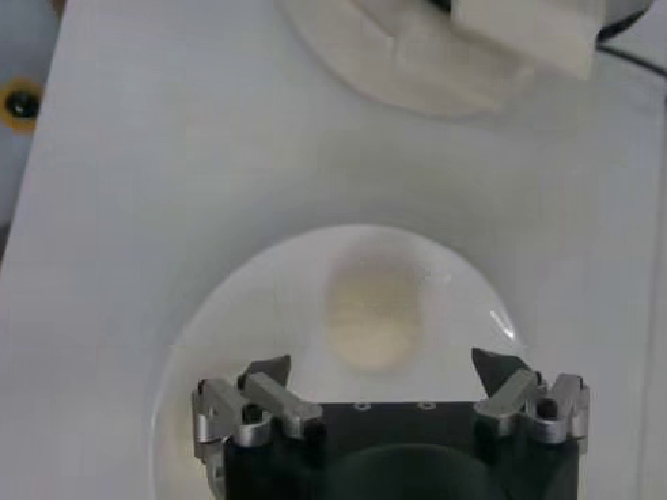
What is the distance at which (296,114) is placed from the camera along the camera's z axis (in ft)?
1.235

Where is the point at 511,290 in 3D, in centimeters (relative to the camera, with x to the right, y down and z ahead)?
(17.0, 3.8, 41.5)

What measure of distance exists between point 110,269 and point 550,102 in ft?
1.417

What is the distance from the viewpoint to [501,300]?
38.1 centimetres

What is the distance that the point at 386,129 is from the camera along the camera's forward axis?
0.396m

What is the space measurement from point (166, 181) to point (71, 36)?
12.3 cm

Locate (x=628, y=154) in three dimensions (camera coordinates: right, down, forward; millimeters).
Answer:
(321, -104, 466)

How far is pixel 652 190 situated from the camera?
1.544ft

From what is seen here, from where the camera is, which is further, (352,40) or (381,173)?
(381,173)

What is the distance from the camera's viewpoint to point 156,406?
31.2 cm

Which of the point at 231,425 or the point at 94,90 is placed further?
the point at 94,90

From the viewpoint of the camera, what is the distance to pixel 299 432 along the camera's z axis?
0.482 ft

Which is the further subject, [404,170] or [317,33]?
[404,170]

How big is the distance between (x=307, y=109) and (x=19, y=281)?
246 mm

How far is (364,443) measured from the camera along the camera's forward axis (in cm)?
14.4

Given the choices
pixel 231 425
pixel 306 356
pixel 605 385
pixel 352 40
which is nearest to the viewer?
pixel 231 425

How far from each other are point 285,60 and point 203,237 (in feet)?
0.532

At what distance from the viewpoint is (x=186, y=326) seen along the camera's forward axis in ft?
1.042

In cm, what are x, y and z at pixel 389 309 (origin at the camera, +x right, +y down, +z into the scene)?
(4.8, 5.0, 37.7)

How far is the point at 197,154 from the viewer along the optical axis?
354 mm

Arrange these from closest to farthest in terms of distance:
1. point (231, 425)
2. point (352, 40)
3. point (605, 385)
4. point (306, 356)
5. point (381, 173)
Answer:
point (231, 425) < point (352, 40) < point (306, 356) < point (381, 173) < point (605, 385)

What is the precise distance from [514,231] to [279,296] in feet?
0.768

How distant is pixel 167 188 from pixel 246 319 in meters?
0.116
